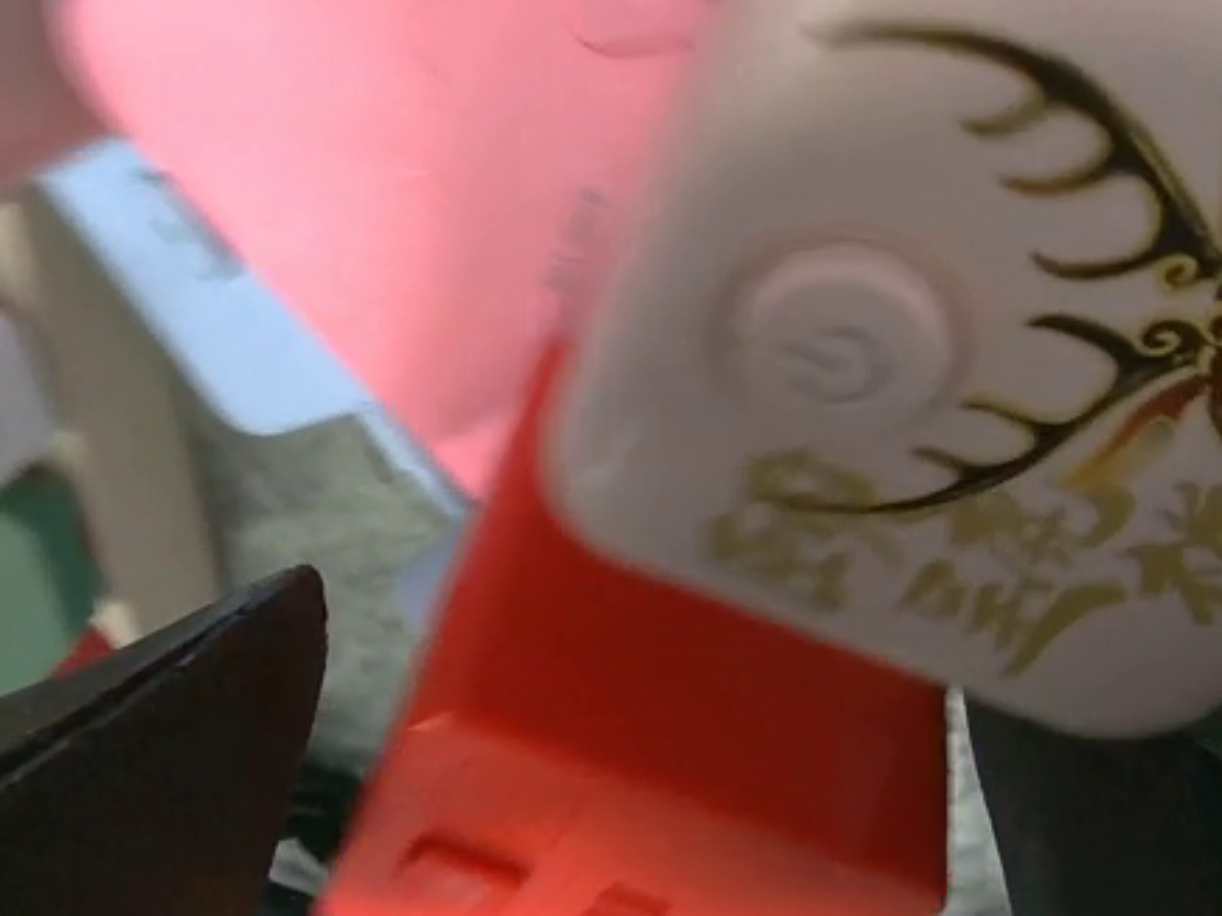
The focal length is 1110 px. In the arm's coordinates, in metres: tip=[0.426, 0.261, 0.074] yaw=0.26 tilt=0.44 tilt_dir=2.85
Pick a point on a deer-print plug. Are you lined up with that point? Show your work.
Deer-print plug: pixel (1077, 358)
Going straight down, the gripper lands at: (636, 601)
Offset right in the picture ≈ 0.047 m
Offset up in the picture ≈ 0.070 m
Picture right, in the arm's axes = (cos(yaw), sin(yaw)) = (cos(0.26), sin(0.26)) = (0.966, 0.257)
Picture up, in the arm's axes = (-sin(yaw), cos(yaw)) = (-0.257, 0.966)
Move = offset right * picture right + offset up * picture up = 0.047 * (0.966, 0.257) + 0.070 * (-0.257, 0.966) = (0.027, 0.080) m
Target = tip + move = (0.426, 0.261) + (0.027, 0.080) = (0.453, 0.341) m
Distance to move = sqrt(0.027^2 + 0.080^2) = 0.084 m
Lined up (within 0.02 m)? 0.084 >= 0.02, so no
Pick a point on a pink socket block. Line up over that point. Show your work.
Pink socket block: pixel (375, 105)
Going straight down, the gripper lands at: (636, 601)
Offset right in the picture ≈ -0.033 m
Offset up in the picture ≈ 0.062 m
Picture right, in the arm's axes = (cos(yaw), sin(yaw)) = (cos(0.26), sin(0.26)) = (0.966, 0.257)
Picture up, in the arm's axes = (-sin(yaw), cos(yaw)) = (-0.257, 0.966)
Move = offset right * picture right + offset up * picture up = -0.033 * (0.966, 0.257) + 0.062 * (-0.257, 0.966) = (-0.048, 0.051) m
Target = tip + move = (0.426, 0.261) + (-0.048, 0.051) = (0.378, 0.312) m
Distance to move = sqrt((-0.048)^2 + 0.051^2) = 0.070 m
Lined up to begin with (within 0.02 m)? 0.070 >= 0.02, so no
